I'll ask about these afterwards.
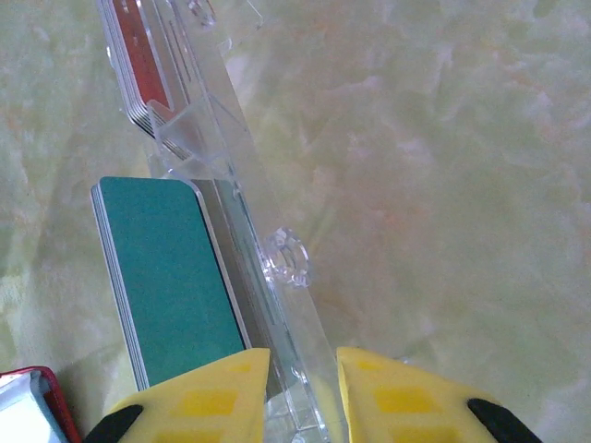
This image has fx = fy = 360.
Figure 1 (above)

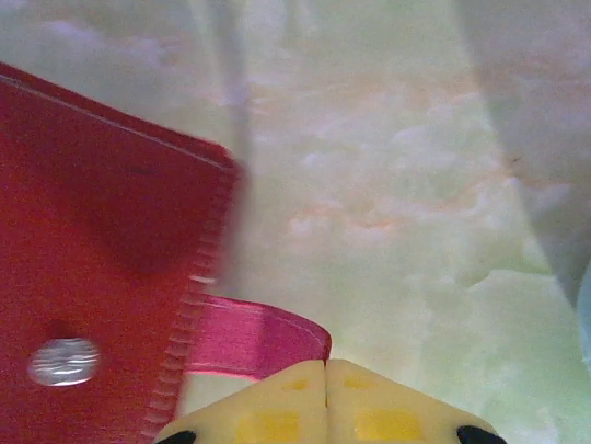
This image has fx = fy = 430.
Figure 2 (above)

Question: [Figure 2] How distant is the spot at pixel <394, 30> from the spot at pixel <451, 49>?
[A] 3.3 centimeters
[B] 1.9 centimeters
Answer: [B]

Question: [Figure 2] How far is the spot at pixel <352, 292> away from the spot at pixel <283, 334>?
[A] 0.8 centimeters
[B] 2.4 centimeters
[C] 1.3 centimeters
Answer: [B]

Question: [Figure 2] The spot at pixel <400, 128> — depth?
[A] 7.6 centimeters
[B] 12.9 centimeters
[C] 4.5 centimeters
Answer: [B]

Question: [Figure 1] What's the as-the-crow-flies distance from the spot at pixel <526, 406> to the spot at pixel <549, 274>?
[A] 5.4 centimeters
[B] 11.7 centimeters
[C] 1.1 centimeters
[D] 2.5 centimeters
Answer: [A]

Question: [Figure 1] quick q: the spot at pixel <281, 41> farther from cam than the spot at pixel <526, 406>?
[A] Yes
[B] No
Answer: [A]

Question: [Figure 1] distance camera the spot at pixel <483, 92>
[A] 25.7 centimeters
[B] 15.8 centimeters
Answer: [B]

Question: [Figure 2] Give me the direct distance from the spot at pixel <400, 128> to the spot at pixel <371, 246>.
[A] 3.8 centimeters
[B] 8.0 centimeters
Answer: [A]

